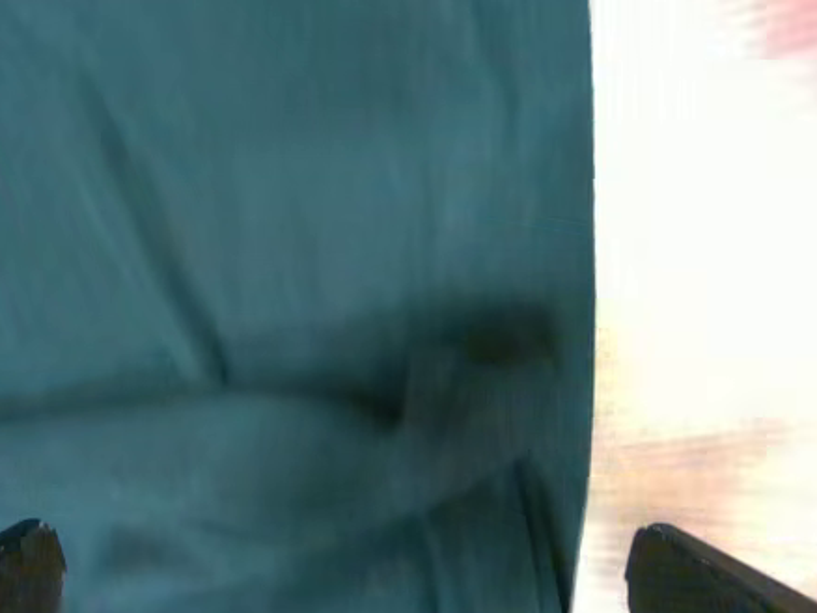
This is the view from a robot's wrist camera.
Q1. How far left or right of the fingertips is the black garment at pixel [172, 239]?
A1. left: 6.2 cm

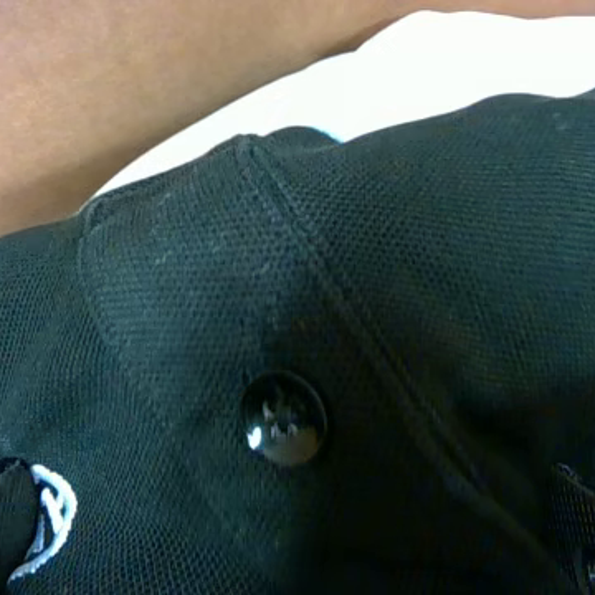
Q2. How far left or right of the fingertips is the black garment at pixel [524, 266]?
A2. right: 4.0 cm

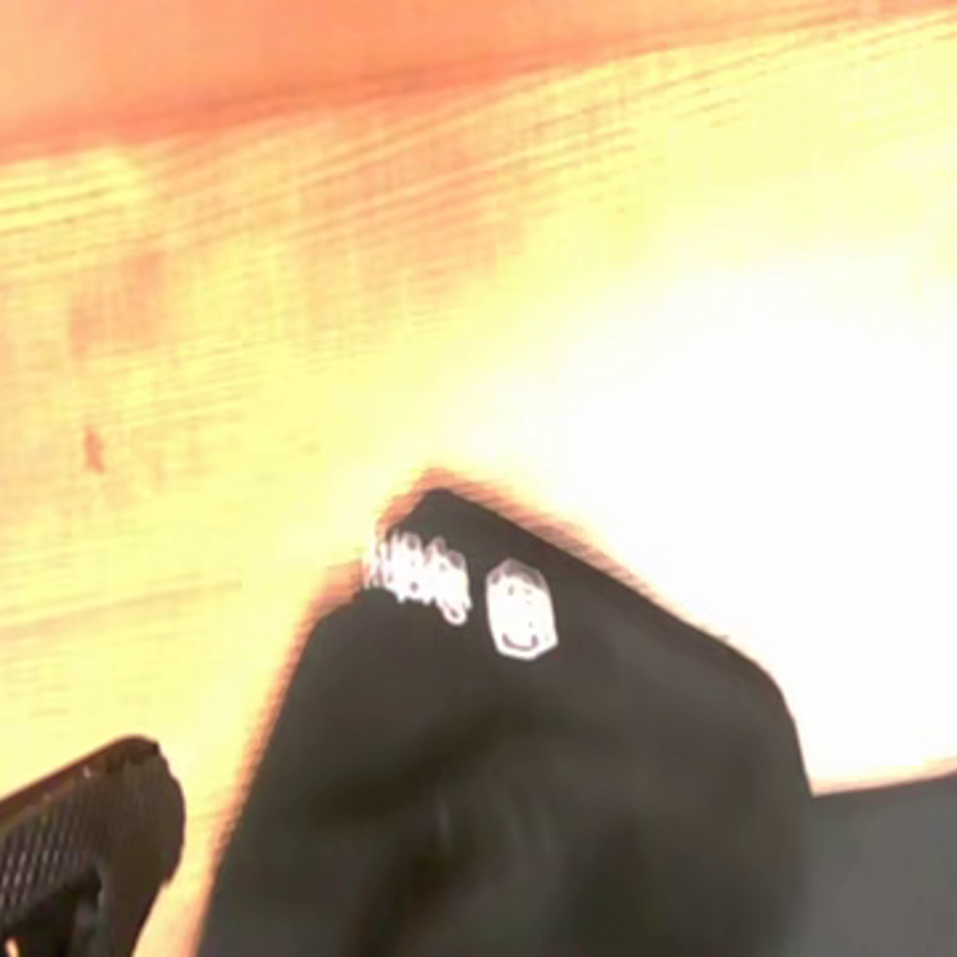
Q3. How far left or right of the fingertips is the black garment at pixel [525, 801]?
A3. left: 1.7 cm

